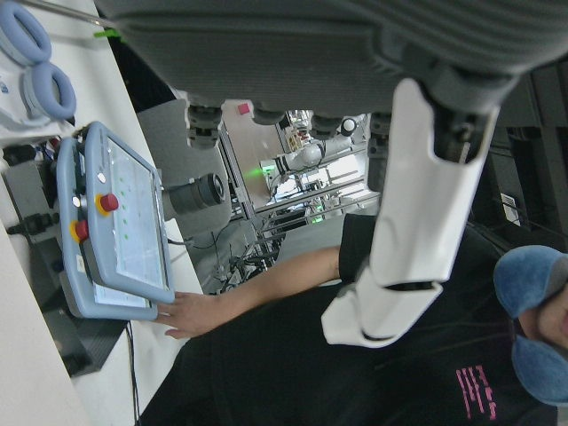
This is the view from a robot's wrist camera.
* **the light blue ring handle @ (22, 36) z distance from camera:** 60 centimeters.
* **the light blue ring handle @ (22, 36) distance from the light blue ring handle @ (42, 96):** 9 centimeters.
